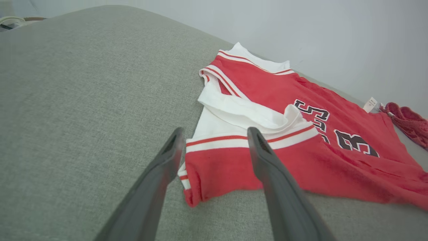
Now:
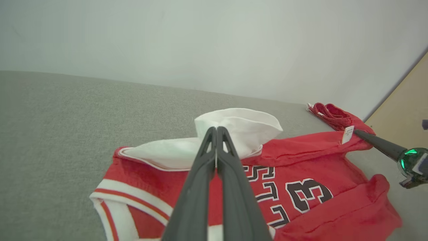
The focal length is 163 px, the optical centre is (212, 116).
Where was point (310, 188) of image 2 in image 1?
[358, 143]
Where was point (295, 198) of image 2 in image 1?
[340, 140]
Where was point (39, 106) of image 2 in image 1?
[168, 28]
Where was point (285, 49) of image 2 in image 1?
[370, 44]
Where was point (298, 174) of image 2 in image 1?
[349, 128]
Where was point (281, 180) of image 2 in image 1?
[331, 125]
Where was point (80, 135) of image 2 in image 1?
[192, 46]
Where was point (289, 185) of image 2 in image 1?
[337, 131]
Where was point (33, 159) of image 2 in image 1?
[167, 47]
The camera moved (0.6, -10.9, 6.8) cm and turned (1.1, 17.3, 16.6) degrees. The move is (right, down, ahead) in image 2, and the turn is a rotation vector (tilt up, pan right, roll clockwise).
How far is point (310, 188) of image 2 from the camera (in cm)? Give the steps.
In image 1: (358, 143)
Lens distortion: too large to triangulate
Estimated depth ≈ 22.3 cm
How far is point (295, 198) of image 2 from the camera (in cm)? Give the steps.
In image 1: (340, 140)
Lens distortion: too large to triangulate
Estimated depth ≈ 20.2 cm
